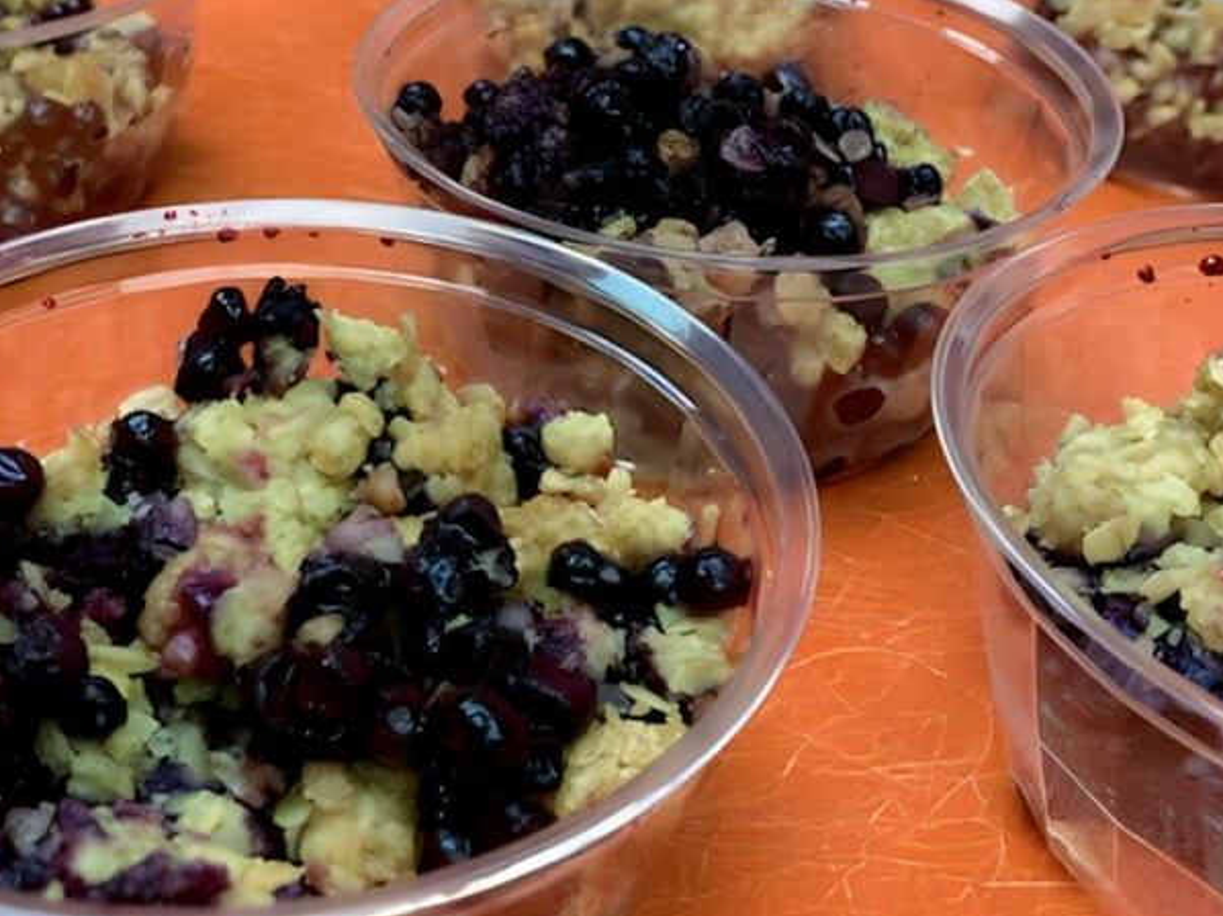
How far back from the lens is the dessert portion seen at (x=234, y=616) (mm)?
250

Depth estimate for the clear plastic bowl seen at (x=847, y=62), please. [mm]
385

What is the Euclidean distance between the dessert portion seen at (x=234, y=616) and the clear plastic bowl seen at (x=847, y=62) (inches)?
7.0

